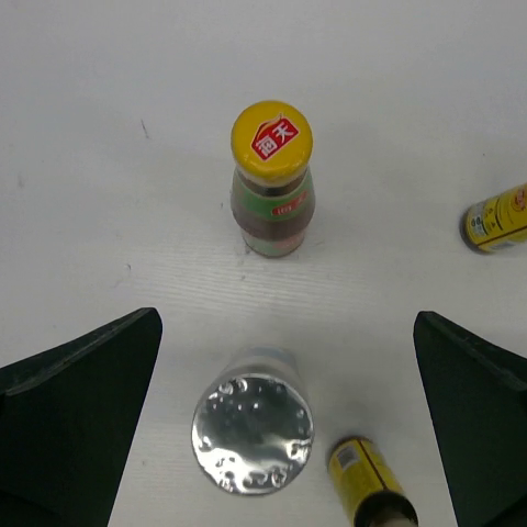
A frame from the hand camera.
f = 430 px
Q1. how much distance between gripper fingers and the silver-lidded shaker
Answer in cm. Round it.
A1. Around 7 centimetres.

Q2. Estimate the left/right move needed to align the gripper with the red bottle. Answer in cm. Round it.
A2. 1 centimetre left.

Q3. how far in front of the tool tip is the red bottle, along the approach
Answer in cm. Round it.
A3. Around 8 centimetres.

